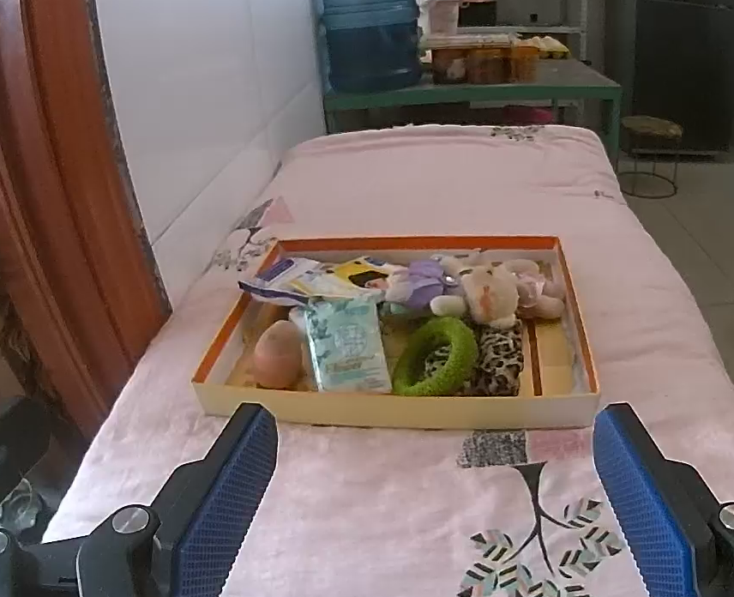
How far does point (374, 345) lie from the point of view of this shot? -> I'd estimate 0.388 m.
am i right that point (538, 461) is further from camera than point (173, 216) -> no
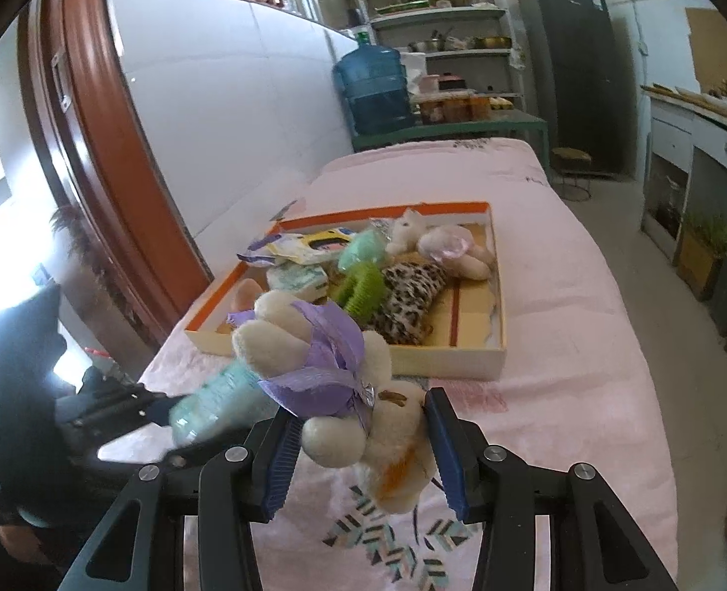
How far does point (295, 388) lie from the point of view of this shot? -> I'd estimate 0.090 m.
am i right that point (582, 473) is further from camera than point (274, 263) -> no
